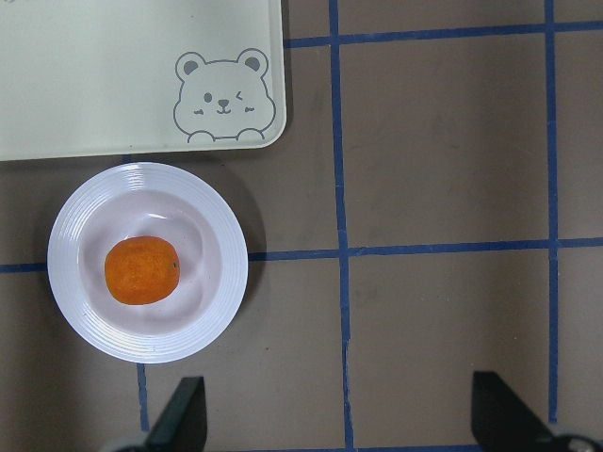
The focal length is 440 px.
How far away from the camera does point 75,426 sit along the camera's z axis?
52.7 cm

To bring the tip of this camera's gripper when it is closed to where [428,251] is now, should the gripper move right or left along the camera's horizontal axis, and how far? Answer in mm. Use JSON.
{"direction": "right", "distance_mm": 128}

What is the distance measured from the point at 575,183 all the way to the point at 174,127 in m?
0.457

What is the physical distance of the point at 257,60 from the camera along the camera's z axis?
0.489m

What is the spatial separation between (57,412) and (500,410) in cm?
56.8

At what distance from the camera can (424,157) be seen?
49.3 cm

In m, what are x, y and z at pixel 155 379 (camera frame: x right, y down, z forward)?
(-0.181, 0.187, 0.520)

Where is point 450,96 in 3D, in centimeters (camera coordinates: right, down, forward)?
(16.1, -14.2, 48.7)

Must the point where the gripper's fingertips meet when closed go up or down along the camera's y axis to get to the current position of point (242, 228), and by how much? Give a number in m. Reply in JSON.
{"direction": "up", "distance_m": 0.054}

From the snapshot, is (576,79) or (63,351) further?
(63,351)

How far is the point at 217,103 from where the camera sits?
0.493 metres

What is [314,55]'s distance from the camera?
0.488m

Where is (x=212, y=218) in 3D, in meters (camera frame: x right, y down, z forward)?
(-0.103, -0.005, 0.473)

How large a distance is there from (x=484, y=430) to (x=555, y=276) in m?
0.426

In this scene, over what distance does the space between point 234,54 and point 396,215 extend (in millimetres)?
258

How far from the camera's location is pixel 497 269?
499 millimetres

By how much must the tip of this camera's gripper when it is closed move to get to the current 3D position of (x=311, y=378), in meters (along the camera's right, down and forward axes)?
(-0.006, 0.123, 0.355)

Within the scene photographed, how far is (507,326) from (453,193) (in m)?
0.167

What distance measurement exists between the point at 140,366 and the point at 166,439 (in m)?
0.455

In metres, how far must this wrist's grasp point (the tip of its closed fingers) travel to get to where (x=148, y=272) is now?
0.328

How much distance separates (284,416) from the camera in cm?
51.9

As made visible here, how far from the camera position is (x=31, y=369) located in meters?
0.524

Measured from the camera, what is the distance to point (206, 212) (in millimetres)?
473

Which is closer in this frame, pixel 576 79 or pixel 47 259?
pixel 576 79
